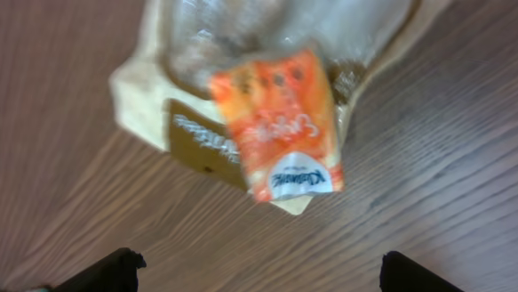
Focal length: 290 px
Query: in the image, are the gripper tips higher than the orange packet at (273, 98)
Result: No.
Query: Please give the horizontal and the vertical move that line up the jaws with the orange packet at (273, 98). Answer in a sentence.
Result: Translate 0.3 cm to the right and 4.1 cm up.
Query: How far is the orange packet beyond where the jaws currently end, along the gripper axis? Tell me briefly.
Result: Around 6.0 cm forward.
